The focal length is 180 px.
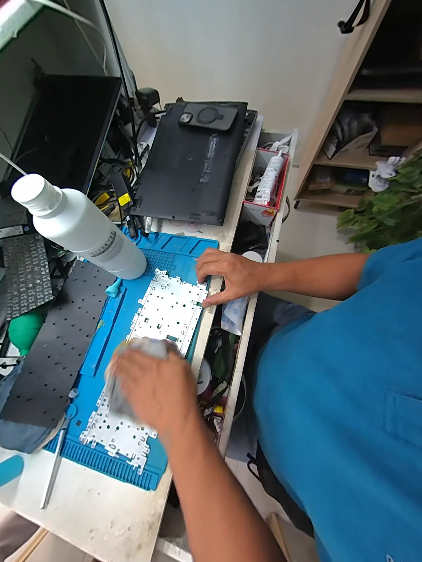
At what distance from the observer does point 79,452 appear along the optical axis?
1.082ft

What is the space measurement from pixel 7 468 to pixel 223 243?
0.58 metres

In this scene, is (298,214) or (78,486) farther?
(298,214)

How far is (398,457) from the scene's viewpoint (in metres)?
0.14

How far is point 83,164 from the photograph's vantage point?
0.45 m

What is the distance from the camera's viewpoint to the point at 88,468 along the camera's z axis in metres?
0.32

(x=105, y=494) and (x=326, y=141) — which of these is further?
(x=326, y=141)

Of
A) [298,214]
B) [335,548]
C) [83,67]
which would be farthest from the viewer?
[298,214]

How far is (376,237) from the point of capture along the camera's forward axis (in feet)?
2.75

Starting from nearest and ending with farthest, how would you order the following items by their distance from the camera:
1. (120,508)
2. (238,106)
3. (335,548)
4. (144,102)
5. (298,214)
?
1. (335,548)
2. (120,508)
3. (238,106)
4. (144,102)
5. (298,214)

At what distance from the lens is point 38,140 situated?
1.469ft

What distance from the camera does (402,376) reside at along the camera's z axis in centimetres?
16.5

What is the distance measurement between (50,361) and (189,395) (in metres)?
0.30

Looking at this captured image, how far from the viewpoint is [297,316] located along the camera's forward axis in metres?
0.52

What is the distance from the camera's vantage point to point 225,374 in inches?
15.63

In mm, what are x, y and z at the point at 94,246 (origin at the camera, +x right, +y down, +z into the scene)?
(-181, -53, 283)

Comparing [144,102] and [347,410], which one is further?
[144,102]

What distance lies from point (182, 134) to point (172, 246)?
310mm

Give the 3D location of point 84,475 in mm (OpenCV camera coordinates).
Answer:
(-223, 343, 320)

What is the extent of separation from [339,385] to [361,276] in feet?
0.79

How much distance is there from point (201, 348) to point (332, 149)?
1.10m

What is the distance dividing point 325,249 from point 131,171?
123.4 centimetres

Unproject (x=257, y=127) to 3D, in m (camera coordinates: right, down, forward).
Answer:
(0.140, -0.464, 0.548)
